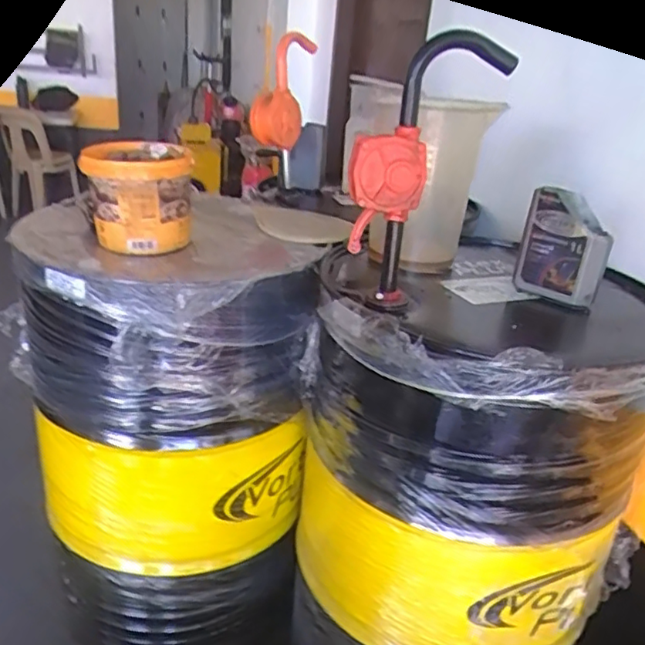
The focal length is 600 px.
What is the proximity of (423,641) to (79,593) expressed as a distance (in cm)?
67.7

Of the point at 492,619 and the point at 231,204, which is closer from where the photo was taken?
the point at 492,619

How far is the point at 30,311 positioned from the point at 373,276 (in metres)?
0.586

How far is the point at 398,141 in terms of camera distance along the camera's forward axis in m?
0.824

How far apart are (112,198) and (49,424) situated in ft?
1.368

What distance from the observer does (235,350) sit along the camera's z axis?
0.972m

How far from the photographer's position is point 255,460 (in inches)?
42.29

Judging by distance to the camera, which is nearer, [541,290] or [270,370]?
[541,290]

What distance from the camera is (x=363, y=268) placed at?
3.549ft

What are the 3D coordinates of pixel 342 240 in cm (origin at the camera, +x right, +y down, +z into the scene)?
(3.5, -14.8, 107.0)

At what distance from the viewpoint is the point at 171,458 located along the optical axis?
104.7 cm

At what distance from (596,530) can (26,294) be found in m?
0.957

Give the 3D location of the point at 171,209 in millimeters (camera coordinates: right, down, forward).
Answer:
(-254, -191, 1005)

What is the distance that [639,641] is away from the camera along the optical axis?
1.027m

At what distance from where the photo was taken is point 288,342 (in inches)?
40.94

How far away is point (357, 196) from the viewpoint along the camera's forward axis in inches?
32.34

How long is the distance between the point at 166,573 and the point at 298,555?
0.259 metres

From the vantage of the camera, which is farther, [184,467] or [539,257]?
[184,467]

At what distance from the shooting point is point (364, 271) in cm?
108.0

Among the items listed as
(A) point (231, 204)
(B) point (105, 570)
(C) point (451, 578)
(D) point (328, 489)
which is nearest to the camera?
(C) point (451, 578)

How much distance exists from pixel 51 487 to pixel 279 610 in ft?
1.827

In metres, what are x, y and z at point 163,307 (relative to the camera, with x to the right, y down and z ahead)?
(-0.237, -0.022, 0.885)

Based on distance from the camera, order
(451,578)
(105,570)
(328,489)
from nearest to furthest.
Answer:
(451,578) < (328,489) < (105,570)
